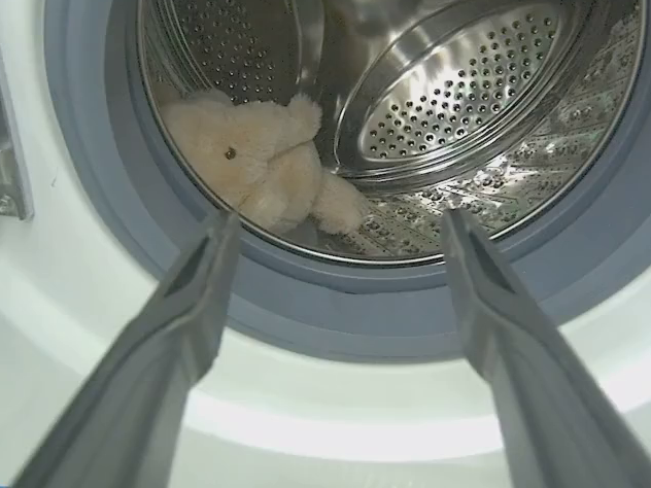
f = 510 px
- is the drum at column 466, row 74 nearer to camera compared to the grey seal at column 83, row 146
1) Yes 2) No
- 2) No
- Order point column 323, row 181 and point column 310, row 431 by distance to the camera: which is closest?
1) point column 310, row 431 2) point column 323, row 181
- 1) point column 310, row 431
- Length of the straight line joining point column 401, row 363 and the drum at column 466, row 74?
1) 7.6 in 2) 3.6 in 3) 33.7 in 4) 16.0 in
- 4) 16.0 in
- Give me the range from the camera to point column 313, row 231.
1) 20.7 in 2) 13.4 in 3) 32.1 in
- 1) 20.7 in
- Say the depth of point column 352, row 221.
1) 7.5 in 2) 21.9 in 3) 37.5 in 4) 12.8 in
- 2) 21.9 in
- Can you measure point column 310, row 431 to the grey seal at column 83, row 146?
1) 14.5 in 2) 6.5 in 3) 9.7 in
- 3) 9.7 in
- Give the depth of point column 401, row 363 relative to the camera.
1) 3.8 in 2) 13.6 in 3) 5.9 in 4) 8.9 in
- 2) 13.6 in
